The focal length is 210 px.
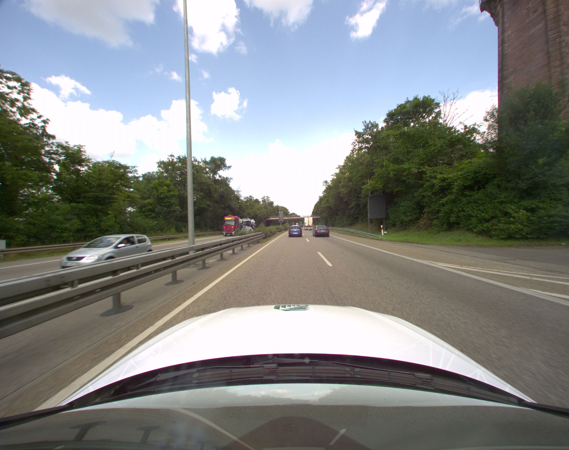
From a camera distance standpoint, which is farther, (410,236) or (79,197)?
(79,197)

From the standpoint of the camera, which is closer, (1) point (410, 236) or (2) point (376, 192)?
(1) point (410, 236)

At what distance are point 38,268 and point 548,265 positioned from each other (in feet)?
70.9

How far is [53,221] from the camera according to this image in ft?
59.3

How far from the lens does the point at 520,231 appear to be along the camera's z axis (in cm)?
1068

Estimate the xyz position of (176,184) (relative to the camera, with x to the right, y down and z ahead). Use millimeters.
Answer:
(-19882, -6908, 37745)

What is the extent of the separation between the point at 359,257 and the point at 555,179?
1032cm

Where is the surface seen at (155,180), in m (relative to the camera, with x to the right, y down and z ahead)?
(-21.69, -6.91, 34.85)

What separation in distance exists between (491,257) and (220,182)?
51.8 m

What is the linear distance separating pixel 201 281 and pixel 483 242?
47.5ft

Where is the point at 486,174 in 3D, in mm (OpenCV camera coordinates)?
(11878, -2912, 12748)

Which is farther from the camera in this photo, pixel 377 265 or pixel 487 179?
pixel 487 179

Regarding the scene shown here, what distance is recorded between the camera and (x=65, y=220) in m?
18.5

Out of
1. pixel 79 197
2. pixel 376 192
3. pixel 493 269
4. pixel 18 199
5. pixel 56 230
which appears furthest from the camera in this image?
pixel 376 192

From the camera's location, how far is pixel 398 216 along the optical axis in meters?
23.4

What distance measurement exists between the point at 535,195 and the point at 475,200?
2.49 m

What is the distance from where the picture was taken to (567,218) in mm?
9398

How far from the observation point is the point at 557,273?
250 inches

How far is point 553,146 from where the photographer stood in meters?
9.74

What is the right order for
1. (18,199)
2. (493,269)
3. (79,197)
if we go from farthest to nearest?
(79,197) > (18,199) > (493,269)

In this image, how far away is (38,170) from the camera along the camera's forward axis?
19.3 m

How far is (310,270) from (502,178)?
12.4 metres

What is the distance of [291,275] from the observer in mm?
6684
